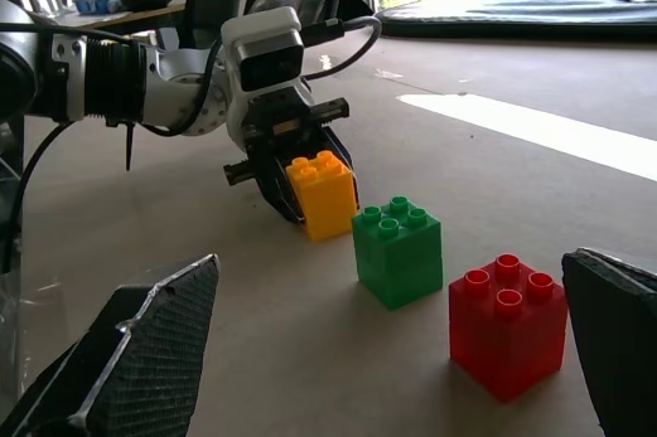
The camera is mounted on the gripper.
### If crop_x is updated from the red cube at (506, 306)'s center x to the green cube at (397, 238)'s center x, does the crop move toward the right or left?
Left

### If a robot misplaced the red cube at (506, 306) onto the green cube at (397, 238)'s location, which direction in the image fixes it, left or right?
Right

